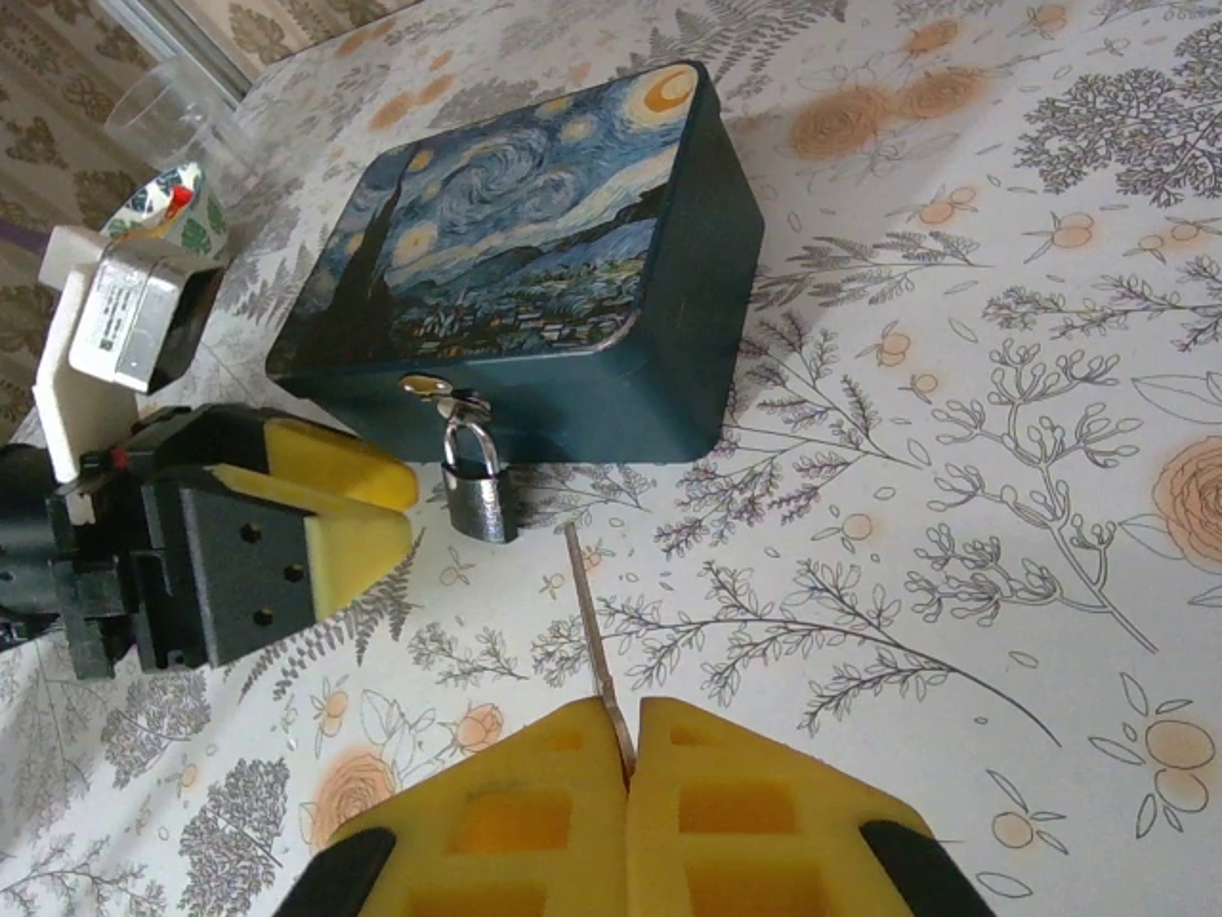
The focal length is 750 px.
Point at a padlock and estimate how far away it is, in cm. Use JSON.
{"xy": [482, 501], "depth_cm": 28.1}
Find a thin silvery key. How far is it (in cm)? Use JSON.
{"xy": [631, 765], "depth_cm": 7.4}
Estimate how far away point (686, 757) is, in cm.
7.5
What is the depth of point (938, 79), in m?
0.311
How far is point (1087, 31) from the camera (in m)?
0.286
